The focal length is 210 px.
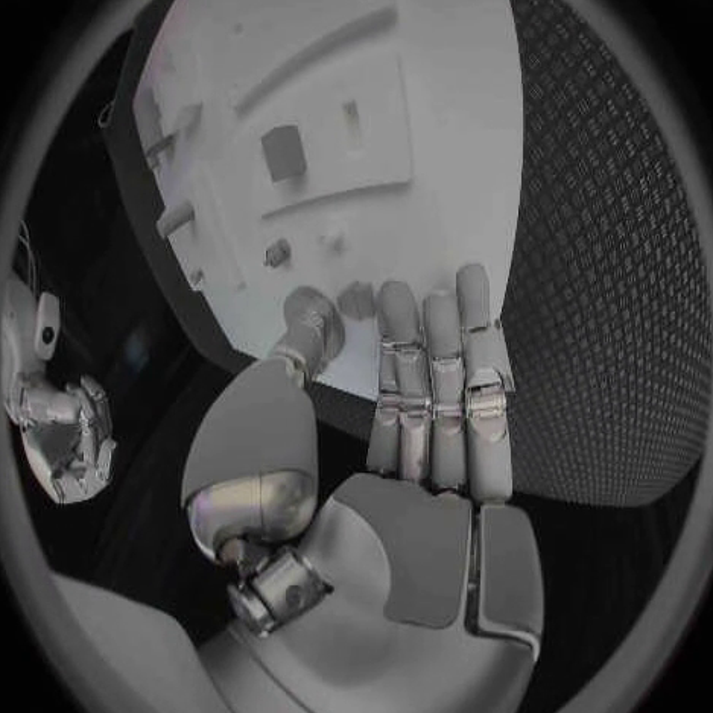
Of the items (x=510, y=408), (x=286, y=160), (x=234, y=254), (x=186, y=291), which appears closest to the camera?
(x=286, y=160)

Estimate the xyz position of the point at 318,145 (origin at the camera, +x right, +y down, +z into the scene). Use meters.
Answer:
(-0.020, -0.087, 0.083)

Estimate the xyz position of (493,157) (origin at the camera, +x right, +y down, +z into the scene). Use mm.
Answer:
(58, -69, 60)

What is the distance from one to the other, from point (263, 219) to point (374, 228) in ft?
0.29

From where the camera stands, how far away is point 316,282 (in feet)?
0.49

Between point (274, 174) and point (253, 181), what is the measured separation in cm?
4.7

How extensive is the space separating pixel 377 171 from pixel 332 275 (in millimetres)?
69

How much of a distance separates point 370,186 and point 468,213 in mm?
50

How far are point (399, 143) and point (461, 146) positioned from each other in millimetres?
28

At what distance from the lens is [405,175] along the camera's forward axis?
77 millimetres

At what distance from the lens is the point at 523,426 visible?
13.9 centimetres

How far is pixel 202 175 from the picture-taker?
0.422 feet

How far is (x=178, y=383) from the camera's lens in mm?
965

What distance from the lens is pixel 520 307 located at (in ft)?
0.31

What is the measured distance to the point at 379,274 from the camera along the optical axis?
0.12 metres

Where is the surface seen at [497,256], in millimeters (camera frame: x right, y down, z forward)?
(70, -40, 83)

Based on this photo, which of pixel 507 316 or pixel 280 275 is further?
pixel 280 275

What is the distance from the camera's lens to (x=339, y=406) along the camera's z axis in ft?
0.84

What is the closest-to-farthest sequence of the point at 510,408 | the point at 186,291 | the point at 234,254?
1. the point at 510,408
2. the point at 234,254
3. the point at 186,291

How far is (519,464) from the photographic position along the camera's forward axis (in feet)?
0.55

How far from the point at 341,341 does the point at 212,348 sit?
0.43 meters

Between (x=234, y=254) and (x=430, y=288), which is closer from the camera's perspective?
(x=430, y=288)

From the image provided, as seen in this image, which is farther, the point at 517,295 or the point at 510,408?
the point at 510,408
